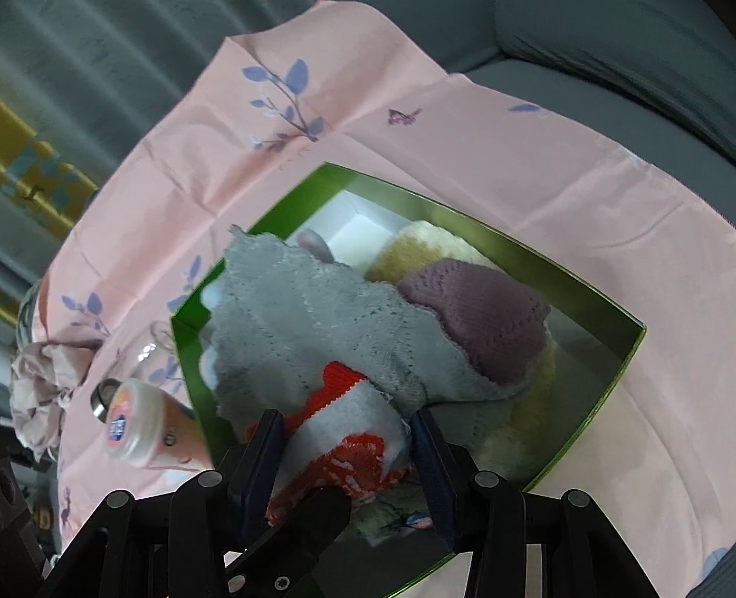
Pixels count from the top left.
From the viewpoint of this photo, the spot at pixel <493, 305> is 0.130 m away.
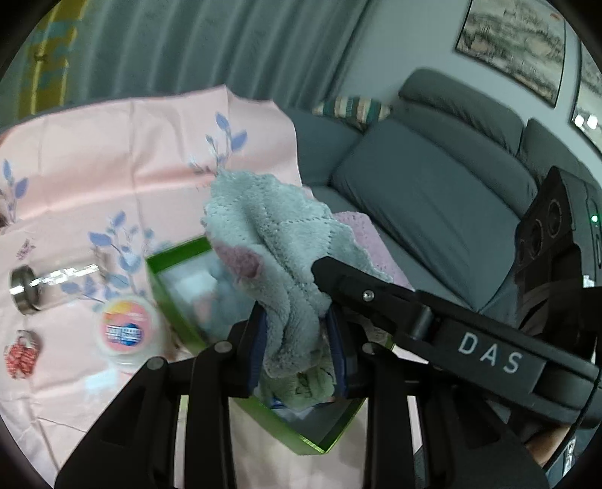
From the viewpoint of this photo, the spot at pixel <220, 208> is 0.109 m away.
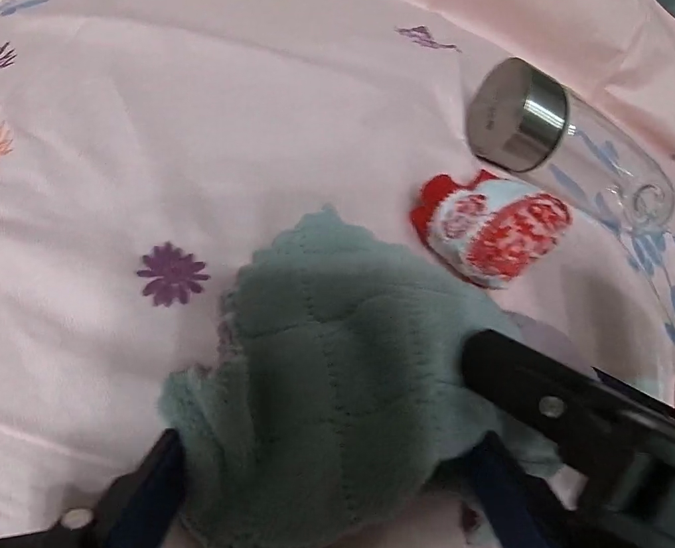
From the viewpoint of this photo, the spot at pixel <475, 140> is 0.225 m away.
